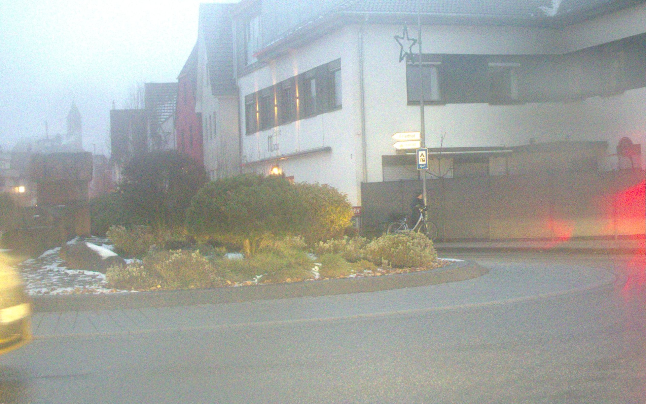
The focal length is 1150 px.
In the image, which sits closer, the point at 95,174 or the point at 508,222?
the point at 95,174

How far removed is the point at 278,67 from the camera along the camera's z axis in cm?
4778

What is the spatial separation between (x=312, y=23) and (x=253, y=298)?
3518 cm

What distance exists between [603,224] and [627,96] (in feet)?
19.4

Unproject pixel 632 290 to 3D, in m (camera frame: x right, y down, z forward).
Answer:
(4.18, 1.23, 15.47)

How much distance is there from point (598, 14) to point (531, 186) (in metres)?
7.90

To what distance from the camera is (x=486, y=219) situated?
34373mm

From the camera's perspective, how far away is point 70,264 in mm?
16008

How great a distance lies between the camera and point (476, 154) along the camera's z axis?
38.7m

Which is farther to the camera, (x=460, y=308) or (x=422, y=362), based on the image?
(x=460, y=308)

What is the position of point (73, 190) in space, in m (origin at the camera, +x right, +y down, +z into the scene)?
(-4.23, -0.13, 19.73)

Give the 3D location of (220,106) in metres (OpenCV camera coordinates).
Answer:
(-5.30, -4.79, 60.72)

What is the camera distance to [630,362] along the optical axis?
9348mm

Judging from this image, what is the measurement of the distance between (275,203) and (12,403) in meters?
7.54

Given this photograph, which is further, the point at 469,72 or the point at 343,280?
the point at 469,72

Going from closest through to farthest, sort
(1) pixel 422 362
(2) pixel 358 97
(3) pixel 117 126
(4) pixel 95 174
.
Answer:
1. (1) pixel 422 362
2. (4) pixel 95 174
3. (2) pixel 358 97
4. (3) pixel 117 126

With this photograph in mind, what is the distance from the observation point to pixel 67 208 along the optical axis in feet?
59.2

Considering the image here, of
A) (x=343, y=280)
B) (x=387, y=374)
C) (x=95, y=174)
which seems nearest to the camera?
(x=387, y=374)

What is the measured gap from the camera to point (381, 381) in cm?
862

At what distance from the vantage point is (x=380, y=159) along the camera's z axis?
38328mm

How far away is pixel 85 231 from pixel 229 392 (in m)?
11.2

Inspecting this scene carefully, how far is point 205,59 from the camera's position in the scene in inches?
2479

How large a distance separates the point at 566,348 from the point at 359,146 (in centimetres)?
2890
